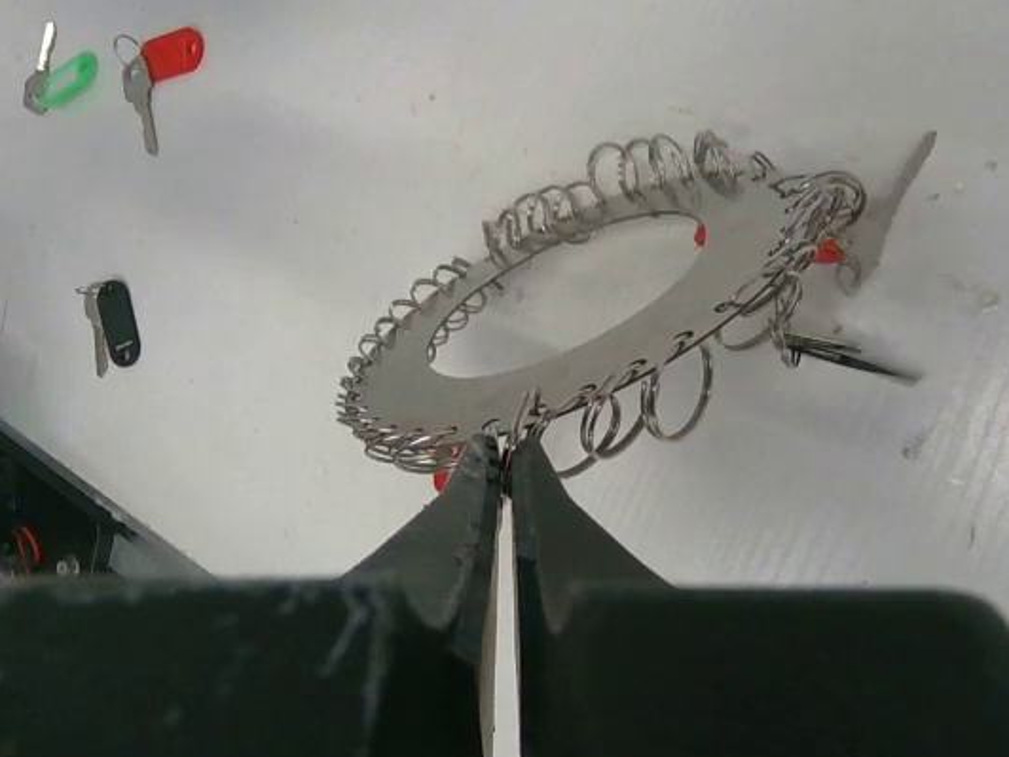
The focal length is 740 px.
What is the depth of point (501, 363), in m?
0.29
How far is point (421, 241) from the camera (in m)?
0.31
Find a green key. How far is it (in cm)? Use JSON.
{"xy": [63, 82], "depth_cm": 42.4}
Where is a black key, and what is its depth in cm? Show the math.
Position in the image: (114, 319)
Edges: (101, 280), (121, 367)
Size in the image = √((121 − 101)² + (367 − 280)²) = 89 px
True size ≈ 5.0 cm
Depth = focal length × true size / size in the image = 740 × 5.0 / 89 = 41.6 cm
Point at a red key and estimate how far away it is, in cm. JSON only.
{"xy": [167, 57], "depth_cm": 38.0}
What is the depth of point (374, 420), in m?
0.20
